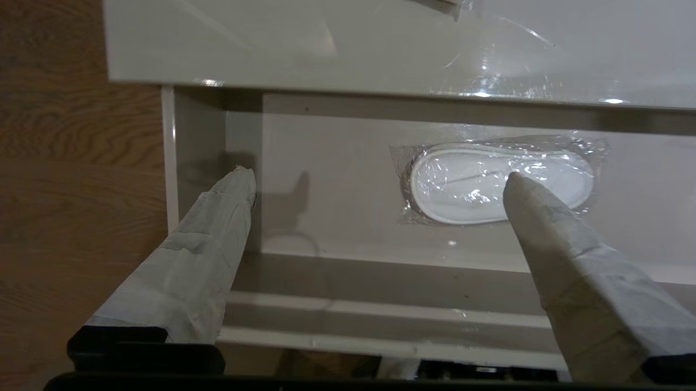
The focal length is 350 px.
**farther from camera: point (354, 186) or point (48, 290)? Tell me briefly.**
Of point (354, 186) and point (48, 290), the more remote from the camera is point (48, 290).

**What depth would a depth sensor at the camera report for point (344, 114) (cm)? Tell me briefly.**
Point (344, 114) sits 56.2 centimetres from the camera.

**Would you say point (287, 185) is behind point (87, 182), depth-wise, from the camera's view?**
No

